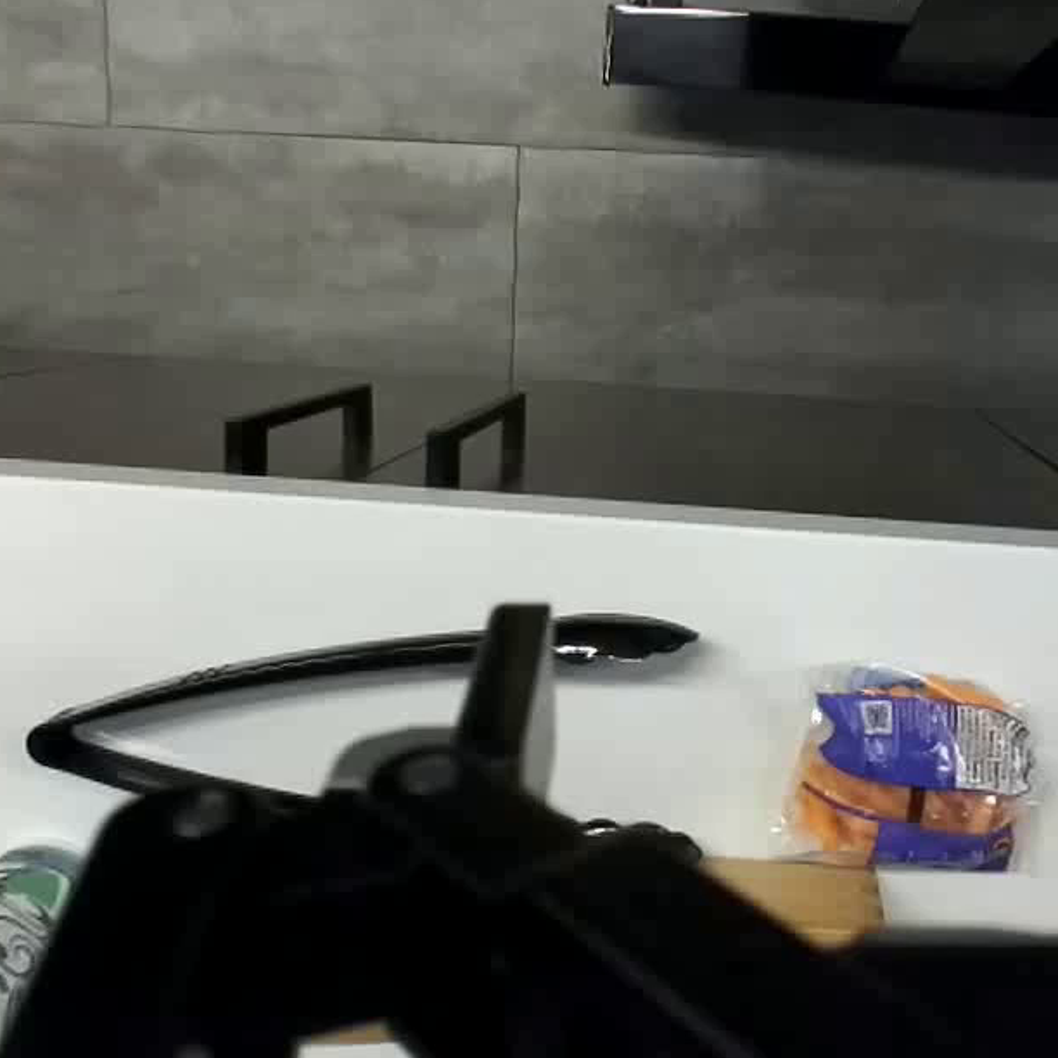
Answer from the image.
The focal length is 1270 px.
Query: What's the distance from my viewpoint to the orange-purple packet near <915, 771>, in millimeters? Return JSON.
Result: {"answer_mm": 543}
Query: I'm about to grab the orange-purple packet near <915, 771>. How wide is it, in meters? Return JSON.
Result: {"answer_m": 0.097}
